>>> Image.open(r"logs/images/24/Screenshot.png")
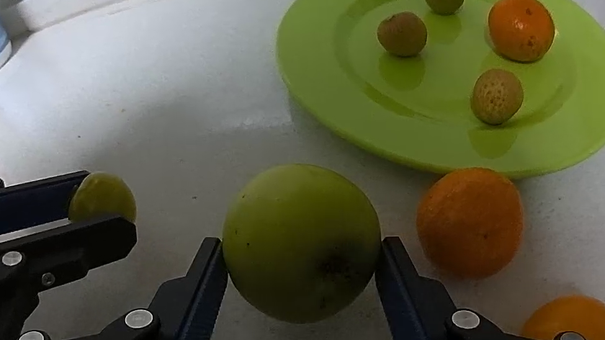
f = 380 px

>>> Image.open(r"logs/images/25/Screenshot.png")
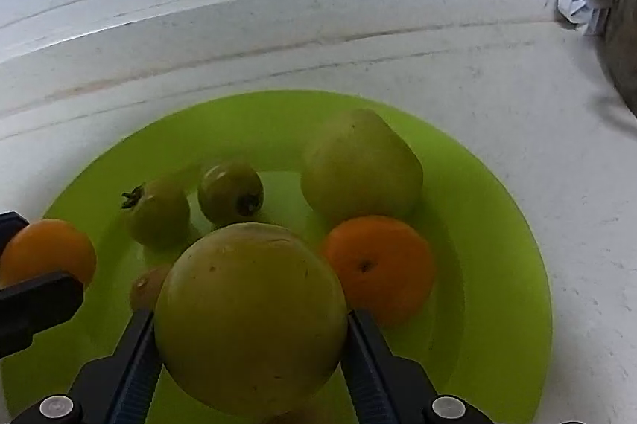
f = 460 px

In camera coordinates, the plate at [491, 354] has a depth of 0.14 m.
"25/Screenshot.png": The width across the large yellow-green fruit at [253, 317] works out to 0.04 m.
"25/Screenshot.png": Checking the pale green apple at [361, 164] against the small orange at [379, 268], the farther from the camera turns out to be the pale green apple.
